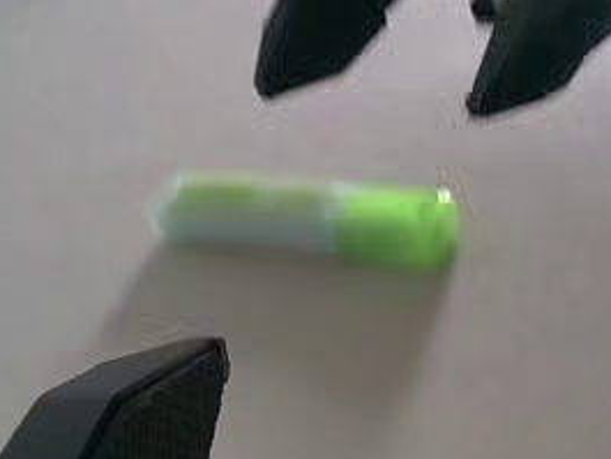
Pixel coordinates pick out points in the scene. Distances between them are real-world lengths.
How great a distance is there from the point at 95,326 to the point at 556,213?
159 millimetres

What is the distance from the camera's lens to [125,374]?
87 mm

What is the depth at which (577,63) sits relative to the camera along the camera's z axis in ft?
0.74

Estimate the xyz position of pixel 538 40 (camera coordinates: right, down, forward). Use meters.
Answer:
(0.056, -0.046, 0.216)

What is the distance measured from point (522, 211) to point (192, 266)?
0.12m

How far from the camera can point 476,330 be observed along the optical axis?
26.0 cm

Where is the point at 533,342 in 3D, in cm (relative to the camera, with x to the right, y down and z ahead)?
(6.4, 3.2, 24.8)

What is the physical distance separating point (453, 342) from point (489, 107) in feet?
0.24

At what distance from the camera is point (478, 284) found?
0.911 feet

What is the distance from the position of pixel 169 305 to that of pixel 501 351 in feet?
0.40

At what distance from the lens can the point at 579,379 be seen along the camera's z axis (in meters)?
0.23

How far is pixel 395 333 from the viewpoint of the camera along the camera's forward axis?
0.27 meters

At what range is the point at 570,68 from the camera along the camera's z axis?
0.23 metres

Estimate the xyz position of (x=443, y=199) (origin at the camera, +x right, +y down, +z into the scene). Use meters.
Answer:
(0.046, -0.010, 0.299)

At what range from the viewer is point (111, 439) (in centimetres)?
7.5

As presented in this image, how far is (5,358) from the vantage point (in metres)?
0.32
